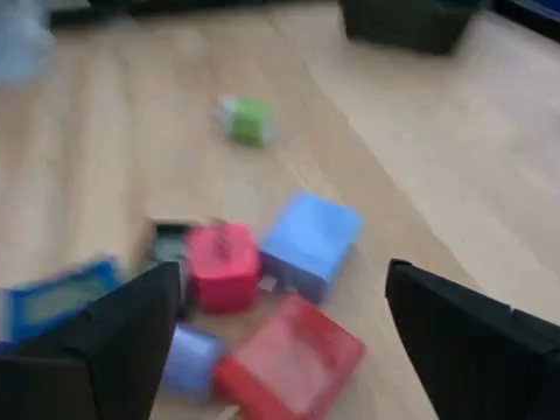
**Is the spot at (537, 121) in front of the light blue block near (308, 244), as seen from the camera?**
no

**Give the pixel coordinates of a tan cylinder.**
not found

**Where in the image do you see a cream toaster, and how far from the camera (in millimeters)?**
no cream toaster in this image

